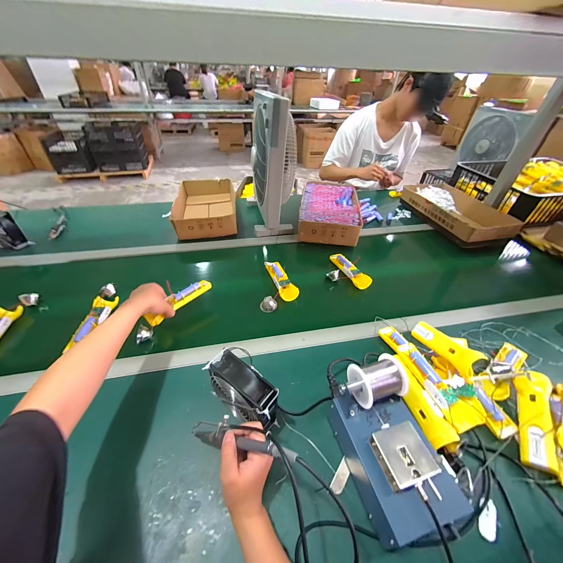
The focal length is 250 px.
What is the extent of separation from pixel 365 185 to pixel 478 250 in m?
0.703

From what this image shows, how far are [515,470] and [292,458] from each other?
1.258 ft

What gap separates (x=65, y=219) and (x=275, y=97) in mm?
885

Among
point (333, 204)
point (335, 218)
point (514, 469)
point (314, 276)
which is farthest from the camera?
point (333, 204)

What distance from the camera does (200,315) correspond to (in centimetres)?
68.1

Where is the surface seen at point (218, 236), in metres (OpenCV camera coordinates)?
(-0.226, -0.160, 0.906)

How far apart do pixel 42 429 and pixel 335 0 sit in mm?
576

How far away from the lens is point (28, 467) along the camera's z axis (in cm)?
24.4

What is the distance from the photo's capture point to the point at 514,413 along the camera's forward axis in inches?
18.33

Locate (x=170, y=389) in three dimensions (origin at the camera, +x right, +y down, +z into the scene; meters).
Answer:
(-0.217, 0.210, 0.493)

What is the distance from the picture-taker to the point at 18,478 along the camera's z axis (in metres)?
0.233

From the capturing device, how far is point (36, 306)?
644 mm

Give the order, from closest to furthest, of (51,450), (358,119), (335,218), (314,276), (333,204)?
(51,450)
(314,276)
(335,218)
(333,204)
(358,119)

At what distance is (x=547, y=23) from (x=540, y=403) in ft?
1.823

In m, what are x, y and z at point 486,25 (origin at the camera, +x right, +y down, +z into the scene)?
(0.237, -0.296, 0.293)

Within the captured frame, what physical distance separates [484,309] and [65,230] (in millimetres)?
1370

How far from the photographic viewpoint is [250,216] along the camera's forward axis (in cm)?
105.8

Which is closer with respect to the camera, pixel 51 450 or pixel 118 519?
pixel 51 450

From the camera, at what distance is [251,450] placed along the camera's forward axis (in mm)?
345

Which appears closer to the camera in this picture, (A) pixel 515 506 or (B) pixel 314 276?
(A) pixel 515 506

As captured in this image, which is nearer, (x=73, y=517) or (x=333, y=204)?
(x=73, y=517)

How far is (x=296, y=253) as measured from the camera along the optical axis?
0.927 m

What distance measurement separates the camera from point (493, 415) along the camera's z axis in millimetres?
451
